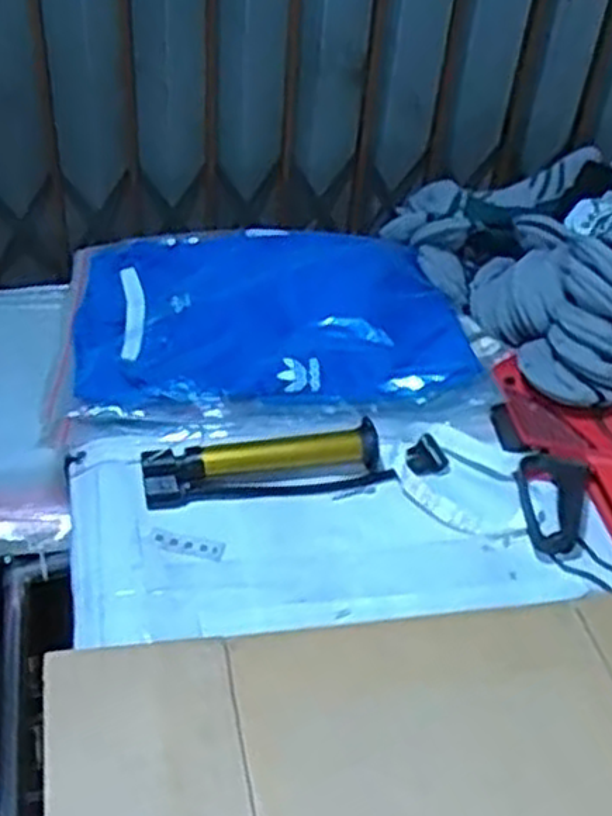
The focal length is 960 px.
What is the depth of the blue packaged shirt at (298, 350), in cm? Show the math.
Opposite edges: (48, 383), (497, 344)
Physical size ≈ 43.5 cm
Apparent size = √((497 - 48)² + (383 - 344)²) = 451 px
Depth = focal length · physical size / apparent size = 960 · 43.5 / 451 = 92.6 cm
